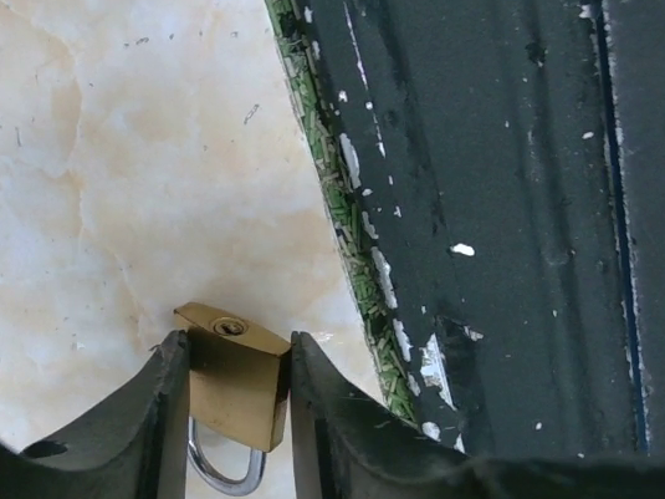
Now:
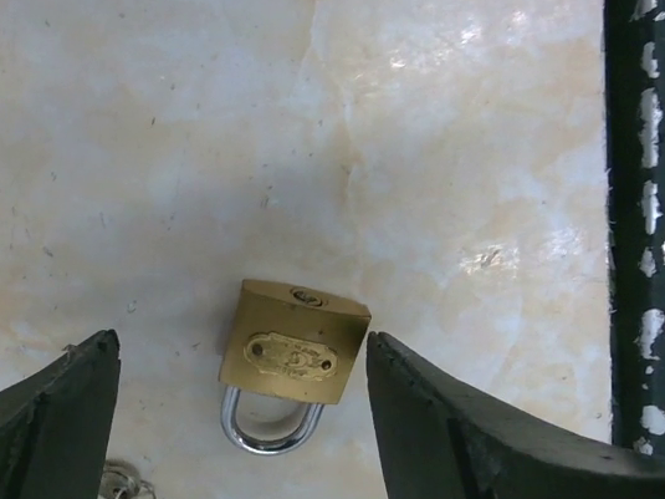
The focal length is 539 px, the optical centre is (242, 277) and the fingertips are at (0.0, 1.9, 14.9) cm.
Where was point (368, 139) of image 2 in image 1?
[147, 295]
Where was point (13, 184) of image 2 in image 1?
out of view
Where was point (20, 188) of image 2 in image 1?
out of view
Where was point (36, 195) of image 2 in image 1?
out of view
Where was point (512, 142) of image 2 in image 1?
[271, 292]
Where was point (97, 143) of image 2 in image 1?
out of view
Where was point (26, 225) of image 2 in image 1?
out of view
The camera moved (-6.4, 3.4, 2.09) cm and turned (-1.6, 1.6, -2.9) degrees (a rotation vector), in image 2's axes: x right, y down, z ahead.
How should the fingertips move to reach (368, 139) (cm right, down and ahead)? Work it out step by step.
In image 1: (147, 295)
Lens distortion: small
With the camera's turn undone = (147, 295) rotated by (1.6, -1.6, 2.9) degrees = (131, 275)
Parallax in x = 131 - 368 = -237 px
Pixels from centre = 131 - 242 = -111 px
Depth = (focal length × move right - pixels from centre × move ahead) / parallax = (539 × (-6.4) - (-111) × 2.09) / (-237) = (-3449.6 - (-231.99)) / (-237) = -3217.61 / (-237) = 13.6 cm
Right of the camera = (x - centre x) × depth / focal length = (368 - 242) × 13.6 / 539 = 3.2 cm
Down from the camera = (y - centre y) × depth / focal length = (139 - 277) × 13.6 / 539 = -3.5 cm
Offset = (right, down, depth) - fingertips = (3.2, -3.5, 13.6) - (0.0, 1.9, 14.9) = (3.2, -5.4, -1.3) cm
Between the fingers? no
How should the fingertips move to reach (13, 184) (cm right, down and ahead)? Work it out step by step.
In image 1: out of view, so can't triangulate
Depth ≈ 14.7 cm
Right of the camera = (x - centre x) × depth / focal length = (13 - 242) × 14.7 / 539 = -6.2 cm
Down from the camera = (y - centre y) × depth / focal length = (184 - 277) × 14.7 / 539 = -2.5 cm
Offset = (right, down, depth) - fingertips = (-6.2, -2.5, 14.7) - (0.0, 1.9, 14.9) = (-6.2, -4.4, -0.2) cm
Between the fingers? no
